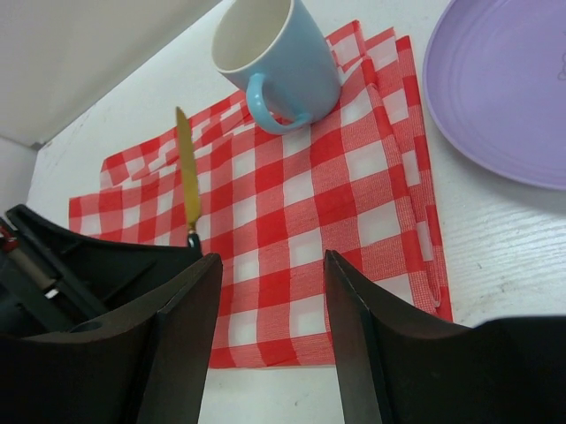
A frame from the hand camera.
(1) If the goal is to get the pale lilac plate at (493, 72) nearer the photo's vertical midline, should I tap its left or right side?
Solution: Right
(2) Which direction, right or left, would a camera pan that heads away from the pale lilac plate at (493, 72)?
Solution: Left
